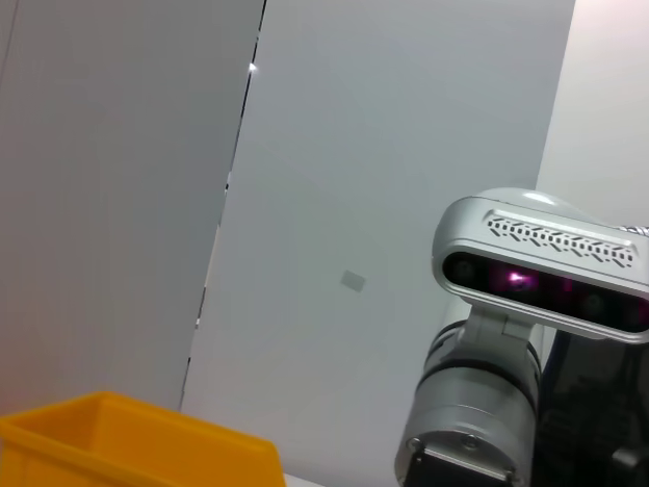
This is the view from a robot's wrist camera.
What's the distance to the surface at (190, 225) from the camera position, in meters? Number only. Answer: 0.790
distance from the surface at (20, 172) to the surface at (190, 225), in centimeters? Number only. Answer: 29.2
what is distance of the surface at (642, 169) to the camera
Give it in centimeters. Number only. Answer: 218.0
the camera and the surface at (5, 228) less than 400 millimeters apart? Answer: no
